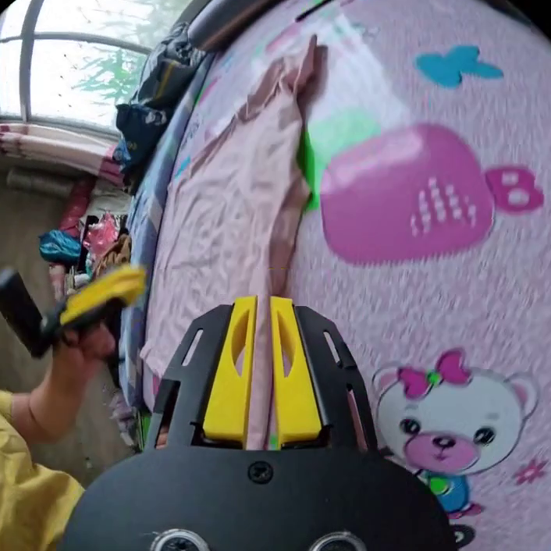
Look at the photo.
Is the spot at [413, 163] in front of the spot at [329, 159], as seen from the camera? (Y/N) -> Y
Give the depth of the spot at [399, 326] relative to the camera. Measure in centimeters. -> 18.2 cm
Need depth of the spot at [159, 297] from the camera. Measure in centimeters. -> 69.1 cm
